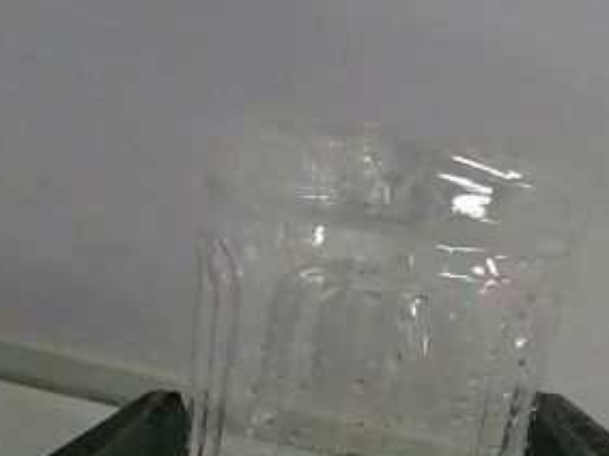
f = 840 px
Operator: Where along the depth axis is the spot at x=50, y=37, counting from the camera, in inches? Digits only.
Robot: 16.8
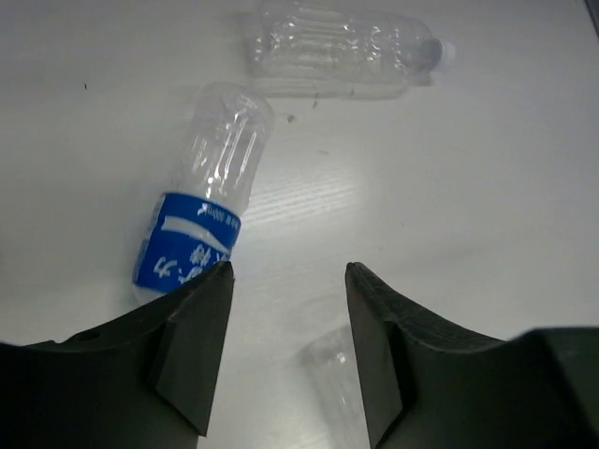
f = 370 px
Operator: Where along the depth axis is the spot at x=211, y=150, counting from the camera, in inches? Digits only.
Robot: 10.7
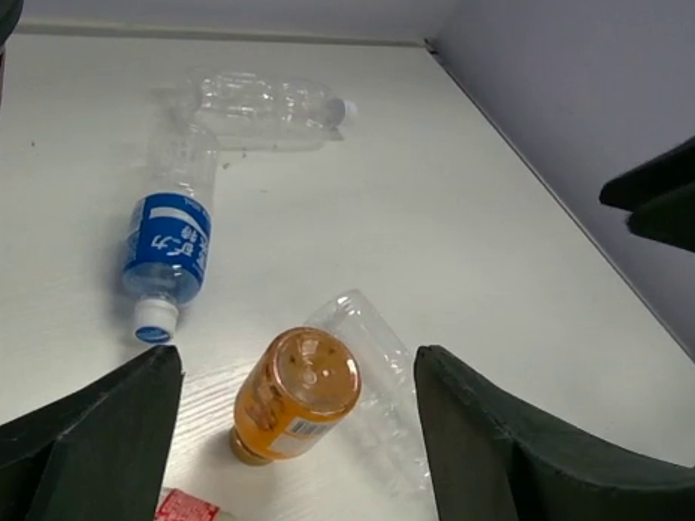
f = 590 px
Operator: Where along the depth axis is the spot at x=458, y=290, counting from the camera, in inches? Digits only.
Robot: 25.2
